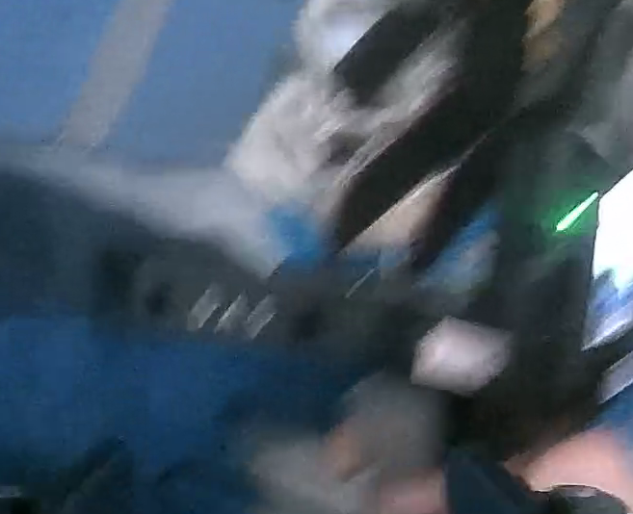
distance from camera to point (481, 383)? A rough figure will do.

19 cm.

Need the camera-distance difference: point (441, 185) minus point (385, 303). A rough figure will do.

48 cm.

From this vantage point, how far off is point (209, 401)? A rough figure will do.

40 cm.

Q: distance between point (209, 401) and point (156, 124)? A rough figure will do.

28 cm.

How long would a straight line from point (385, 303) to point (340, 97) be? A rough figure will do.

50 cm.

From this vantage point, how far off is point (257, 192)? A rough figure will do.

69 cm.

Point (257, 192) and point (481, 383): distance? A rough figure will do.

52 cm.

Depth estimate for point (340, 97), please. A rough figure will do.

67 cm.

